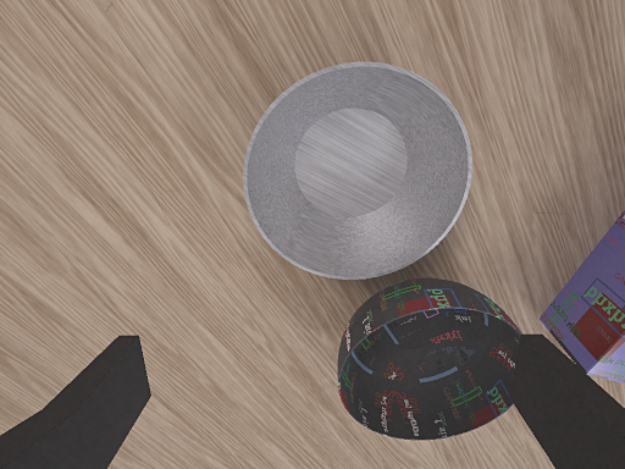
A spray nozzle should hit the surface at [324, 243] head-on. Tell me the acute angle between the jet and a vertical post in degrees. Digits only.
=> 53
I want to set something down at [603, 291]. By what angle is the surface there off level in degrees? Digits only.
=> 90
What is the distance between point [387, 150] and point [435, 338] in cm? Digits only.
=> 16.4
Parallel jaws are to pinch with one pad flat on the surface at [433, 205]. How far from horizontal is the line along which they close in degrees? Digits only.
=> 35
